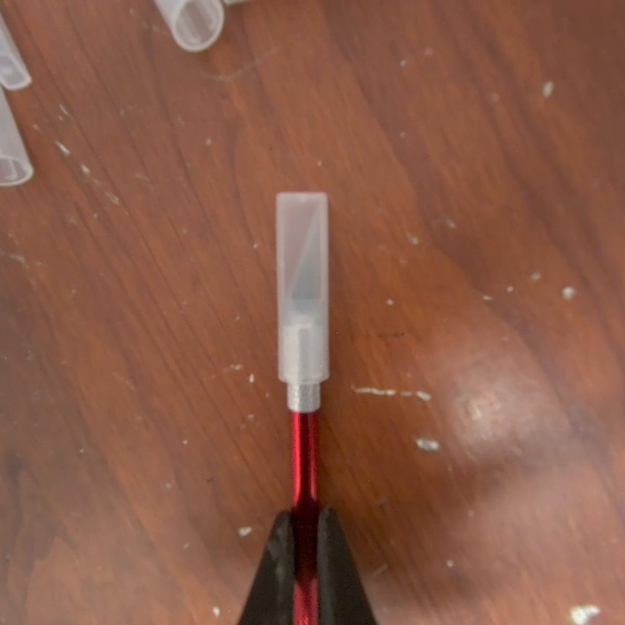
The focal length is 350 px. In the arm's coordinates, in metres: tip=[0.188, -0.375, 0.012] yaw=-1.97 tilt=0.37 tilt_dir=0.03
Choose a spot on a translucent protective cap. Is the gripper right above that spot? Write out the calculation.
Translucent protective cap: pixel (297, 372)
Where the gripper would land: (309, 515)
Gap right in the image ~ -0.001 m
Gap up in the image ~ 0.040 m
Image right, in the arm's axes = (cos(yaw), sin(yaw)) = (cos(-1.97), sin(-1.97)) = (-0.389, -0.921)
Image up, in the arm's axes = (-sin(yaw), cos(yaw)) = (0.921, -0.389)
Move = gap right * image right + gap up * image up = -0.001 * (-0.389, -0.921) + 0.040 * (0.921, -0.389) = (0.037, -0.015) m
Target = tip + move = (0.188, -0.375) + (0.037, -0.015) = (0.225, -0.390) m
Distance to move = sqrt(0.037**2 + (-0.015)**2) = 0.040 m
Lined up (within 0.02 m)? 0.040 >= 0.02, so no
